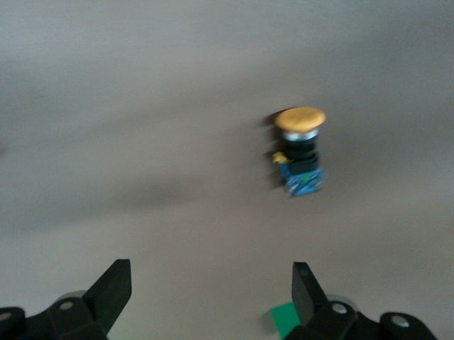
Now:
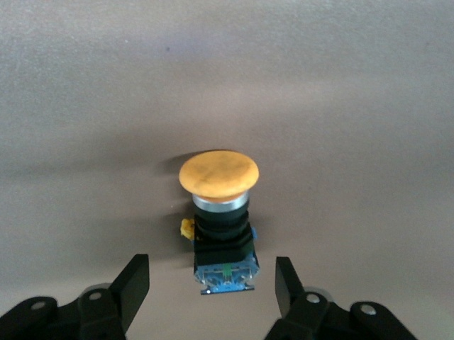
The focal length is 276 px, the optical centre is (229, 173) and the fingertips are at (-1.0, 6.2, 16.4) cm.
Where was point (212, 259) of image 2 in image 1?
[295, 172]
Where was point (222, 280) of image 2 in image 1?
[302, 185]
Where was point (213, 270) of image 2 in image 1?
[296, 179]
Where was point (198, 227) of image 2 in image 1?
[287, 152]
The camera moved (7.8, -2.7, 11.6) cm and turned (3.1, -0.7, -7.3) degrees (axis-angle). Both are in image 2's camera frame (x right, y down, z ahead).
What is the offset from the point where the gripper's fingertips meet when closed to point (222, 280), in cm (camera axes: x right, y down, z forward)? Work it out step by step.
Match in image 1: (302, 185)
Lens distortion: small
With the camera's turn undone = (302, 185) rotated by (-3.1, 0.7, 7.3) degrees = (303, 210)
Shift in x = 303 − 222 = 81 px
Pixels from centre = 303 − 229 = 74 px
Depth = (focal length × move right − pixels from centre × move ahead) ÷ shift = (276 × 7.8 − 74 × 11.6) ÷ 81 = (2152.8 − 858.4) ÷ 81 = 1294.4 ÷ 81 = 16.0 cm
Right of the camera = (x − centre x) × depth ÷ focal length = (222 − 229) × 16.0 ÷ 276 = -0.4 cm
Down from the camera = (y − centre y) × depth ÷ focal length = (280 − 173) × 16.0 ÷ 276 = 6.2 cm
Offset = (right, down, depth) − fingertips = (-0.4, 6.2, 16.0) − (-1.0, 6.2, 16.4) = (0.6, 0.0, -0.4) cm
Would the fingertips close on that exact spot? yes
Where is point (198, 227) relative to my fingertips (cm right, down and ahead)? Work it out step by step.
Match in image 1: (287, 152)
Lens distortion: small
With the camera's turn undone = (287, 152) rotated by (-3.1, 0.7, 7.3) degrees = (292, 175)
Shift in x = 292 − 198 = 94 px
Pixels from centre = 292 − 229 = 63 px
Depth = (focal length × move right − pixels from centre × move ahead) ÷ shift = (276 × 7.8 − 63 × 11.6) ÷ 94 = (2152.8 − 730.8) ÷ 94 = 1422 ÷ 94 = 15.1 cm
Right of the camera = (x − centre x) × depth ÷ focal length = (198 − 229) × 15.1 ÷ 276 = -1.7 cm
Down from the camera = (y − centre y) × depth ÷ focal length = (227 − 173) × 15.1 ÷ 276 = 3.0 cm
Offset = (right, down, depth) − fingertips = (-1.7, 3.0, 15.1) − (-1.0, 6.2, 16.4) = (-0.7, -3.2, -1.3) cm
Would the fingertips close on that exact spot? no
